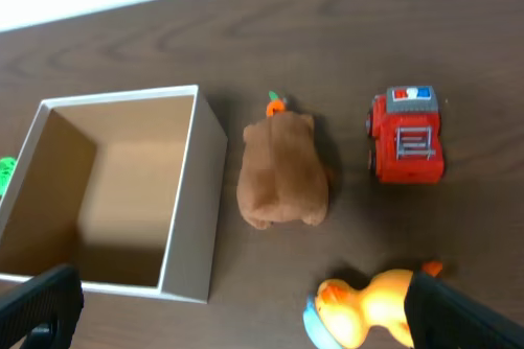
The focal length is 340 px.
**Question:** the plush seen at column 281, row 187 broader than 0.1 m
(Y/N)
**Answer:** N

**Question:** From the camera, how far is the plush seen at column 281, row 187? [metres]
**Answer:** Roughly 0.29 m.

